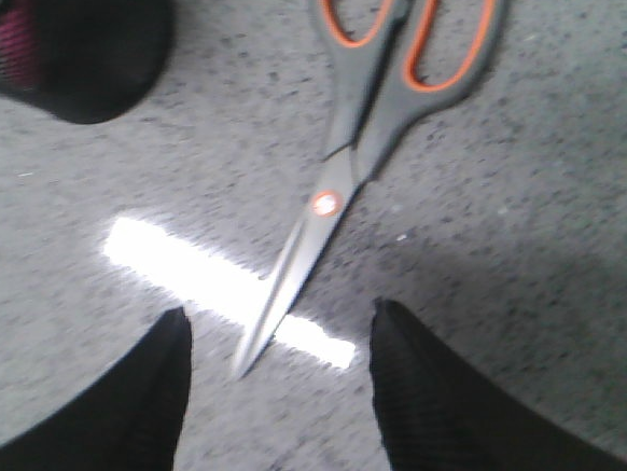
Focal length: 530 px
Measured only along the gripper's pointing direction, how far away from the fingertips is the scissors at (x=381, y=96)? (in inches) Round it. Answer: Around 4 inches to go.
Looking at the image, is the scissors at (x=381, y=96) situated on the gripper's left or right? Answer: Right.
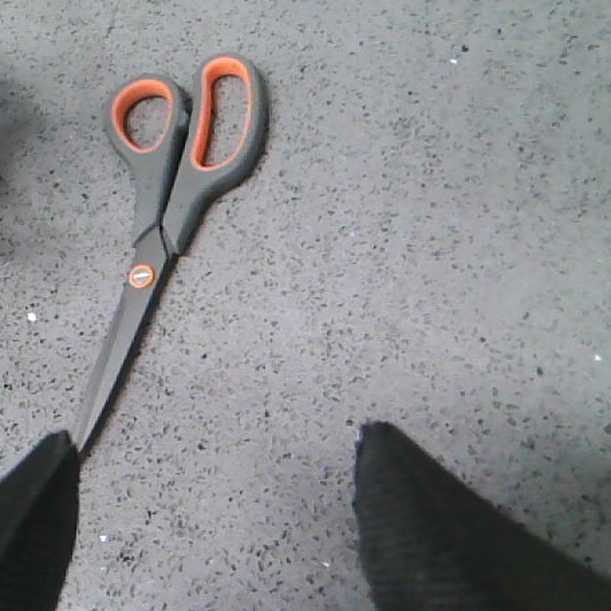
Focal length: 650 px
Measured only along the gripper's pointing direction, how far away from the fingertips is the scissors at (x=178, y=185)? (in inches) Round it. Answer: Around 7 inches to go.
Looking at the image, is the scissors at (x=178, y=185) situated on the gripper's left or right? Answer: Left.
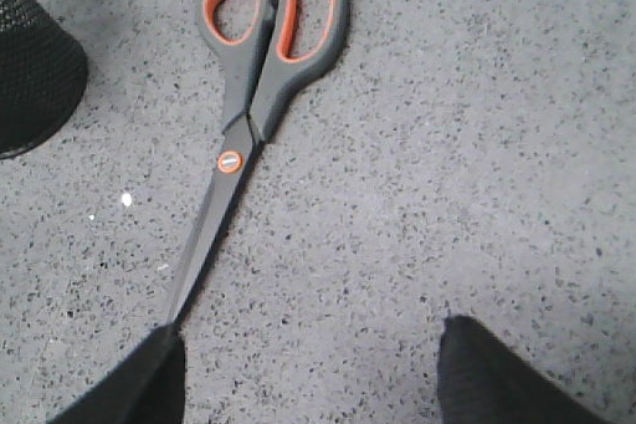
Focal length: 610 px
Measured only along the gripper's pointing direction, how far away from the fingertips is the scissors at (x=265, y=77)? (in inches) Round it. Answer: Around 7 inches to go.
Looking at the image, is the scissors at (x=265, y=77) situated on the gripper's left or right? Answer: Left.
